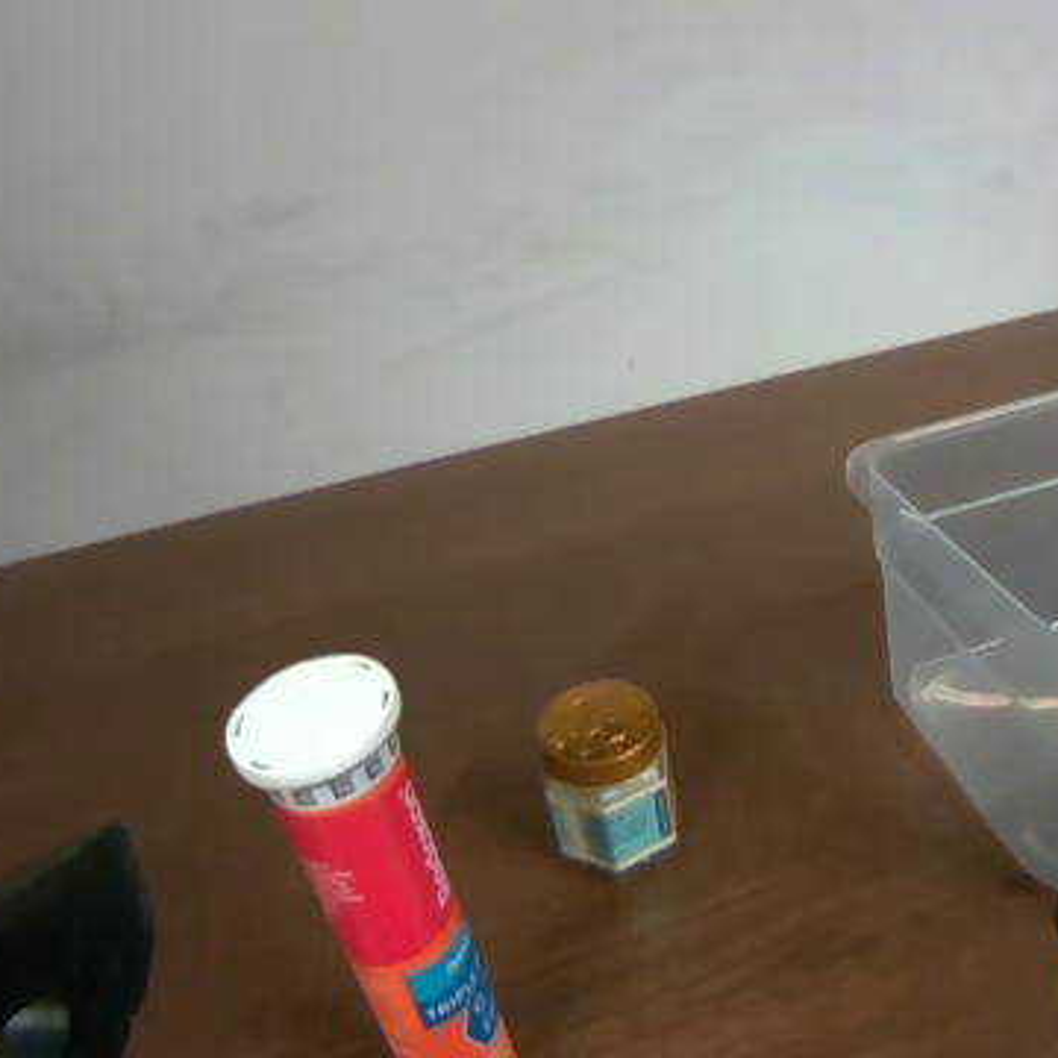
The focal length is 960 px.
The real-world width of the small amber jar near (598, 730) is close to 3.6 centimetres.
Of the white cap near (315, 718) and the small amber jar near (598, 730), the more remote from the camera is the small amber jar.
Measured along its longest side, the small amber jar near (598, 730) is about 6.1 centimetres.
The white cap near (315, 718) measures 3.2 centimetres across.
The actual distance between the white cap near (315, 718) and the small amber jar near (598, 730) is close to 12.8 centimetres.
